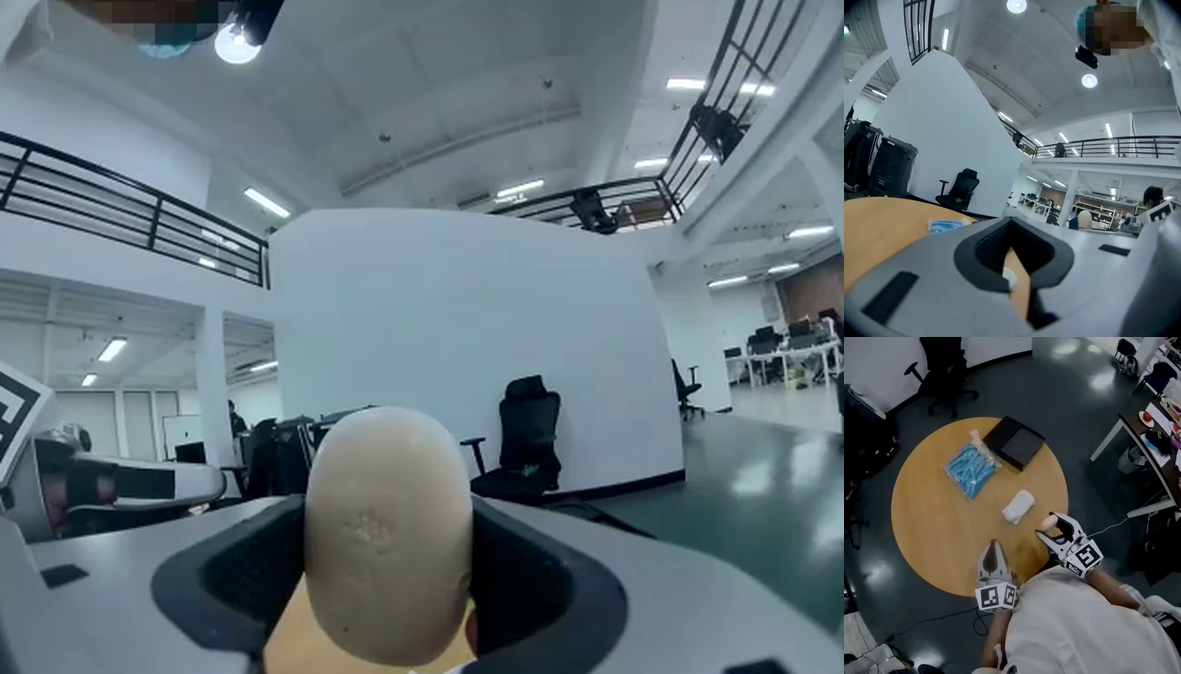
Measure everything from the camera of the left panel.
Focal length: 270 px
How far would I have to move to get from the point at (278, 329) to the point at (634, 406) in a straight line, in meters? 3.583 m
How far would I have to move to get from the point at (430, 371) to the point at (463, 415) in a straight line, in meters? 0.463 m
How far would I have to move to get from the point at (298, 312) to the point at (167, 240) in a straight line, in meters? 1.629 m
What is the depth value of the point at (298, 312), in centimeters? 286.2 cm
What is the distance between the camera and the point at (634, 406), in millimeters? 1871 mm
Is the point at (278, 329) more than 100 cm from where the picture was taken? Yes
